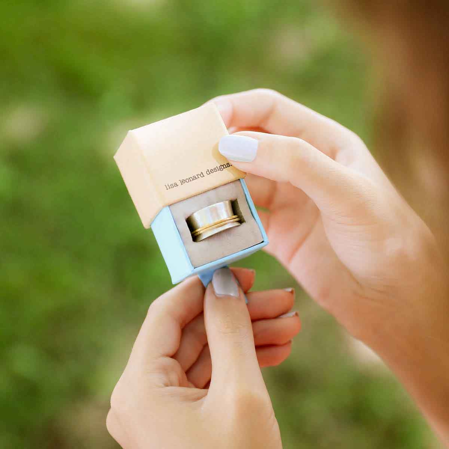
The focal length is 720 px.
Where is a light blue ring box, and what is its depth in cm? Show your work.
Pixel: (180, 253)
Edges: (161, 251), (265, 236)
Size in the image = √((265 − 161)² + (251 − 236)²) = 105 px
Real size ≈ 4.3 cm
Distance from the camera = focal length × real size ÷ size in the image = 720 × 4.3 ÷ 105 = 29.5 cm
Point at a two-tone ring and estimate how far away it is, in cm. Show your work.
Pixel: (212, 220)
Edges: (189, 229), (233, 211)
Size in the image = √((233 − 189)² + (229 − 211)²) = 48 px
Real size ≈ 1.9 cm
Distance from the camera = focal length × real size ÷ size in the image = 720 × 1.9 ÷ 48 = 28.5 cm
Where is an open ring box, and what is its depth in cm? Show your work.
Pixel: (188, 188)
Edges: (158, 121), (220, 267)
Size in the image = √((220 − 158)² + (267 − 121)²) = 159 px
Real size ≈ 6.4 cm
Distance from the camera = focal length × real size ÷ size in the image = 720 × 6.4 ÷ 159 = 29.0 cm
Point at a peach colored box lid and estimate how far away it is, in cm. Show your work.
Pixel: (174, 160)
Edges: (127, 188), (225, 128)
Size in the image = √((225 − 127)² + (188 − 128)²) = 115 px
Real size ≈ 4.7 cm
Distance from the camera = focal length × real size ÷ size in the image = 720 × 4.7 ÷ 115 = 29.4 cm
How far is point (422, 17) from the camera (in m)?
0.22
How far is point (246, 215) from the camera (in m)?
0.29
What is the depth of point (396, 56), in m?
0.23
